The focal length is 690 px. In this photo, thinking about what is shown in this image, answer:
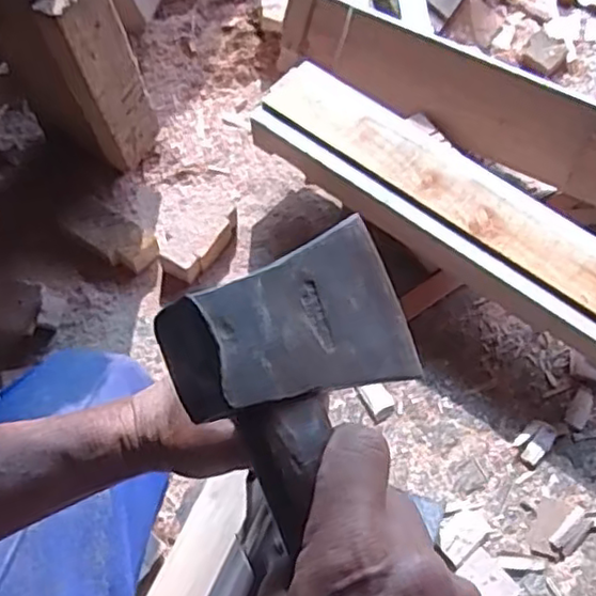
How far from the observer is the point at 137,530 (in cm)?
53.0

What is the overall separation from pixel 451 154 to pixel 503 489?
393 mm

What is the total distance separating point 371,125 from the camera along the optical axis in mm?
842

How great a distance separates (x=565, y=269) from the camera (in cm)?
73.7

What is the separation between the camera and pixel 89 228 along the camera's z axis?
86.4 centimetres

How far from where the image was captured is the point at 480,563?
0.682m

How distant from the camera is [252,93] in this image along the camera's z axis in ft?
3.357

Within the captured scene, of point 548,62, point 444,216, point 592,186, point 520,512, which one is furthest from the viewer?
point 548,62

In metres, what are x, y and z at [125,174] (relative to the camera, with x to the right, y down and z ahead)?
(-0.220, -0.157, 0.939)

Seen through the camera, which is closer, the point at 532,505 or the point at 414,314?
the point at 532,505

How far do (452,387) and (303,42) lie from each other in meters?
0.510

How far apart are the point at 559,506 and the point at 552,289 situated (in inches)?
9.22

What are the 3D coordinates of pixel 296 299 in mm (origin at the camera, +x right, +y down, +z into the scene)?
(0, 1, 280)

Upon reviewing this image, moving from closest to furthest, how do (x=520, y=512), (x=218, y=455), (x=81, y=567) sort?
(x=218, y=455) < (x=81, y=567) < (x=520, y=512)

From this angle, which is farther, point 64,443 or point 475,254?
point 475,254

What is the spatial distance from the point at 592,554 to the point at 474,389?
0.219m

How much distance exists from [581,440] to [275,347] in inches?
23.67

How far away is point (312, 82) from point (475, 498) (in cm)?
53.6

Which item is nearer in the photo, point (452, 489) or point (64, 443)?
point (64, 443)

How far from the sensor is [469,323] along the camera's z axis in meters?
0.831

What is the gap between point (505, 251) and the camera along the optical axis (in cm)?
75.4

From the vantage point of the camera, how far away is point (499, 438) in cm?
75.1

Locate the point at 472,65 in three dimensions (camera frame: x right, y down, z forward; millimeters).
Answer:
(227, -297, 905)
